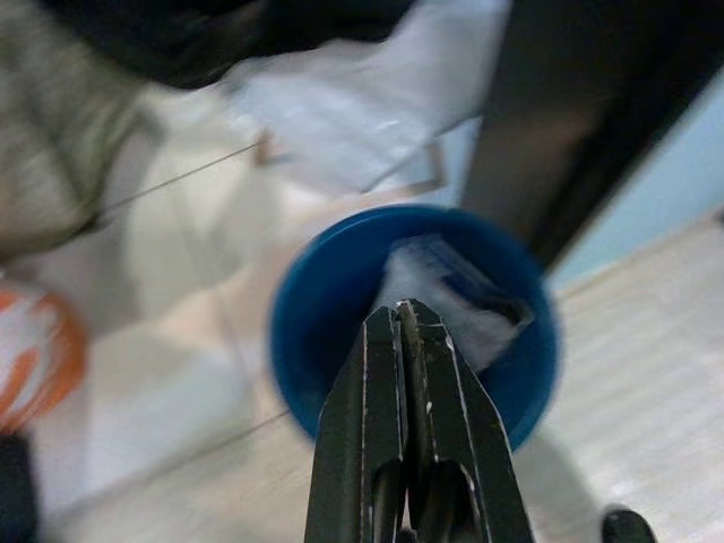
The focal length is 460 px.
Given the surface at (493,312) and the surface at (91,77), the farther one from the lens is the surface at (91,77).
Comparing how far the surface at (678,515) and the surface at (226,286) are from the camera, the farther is the surface at (226,286).
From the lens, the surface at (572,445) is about 68.8 centimeters away.
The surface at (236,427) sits 74.1 centimeters from the camera.
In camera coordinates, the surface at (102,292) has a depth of 84.7 centimeters.
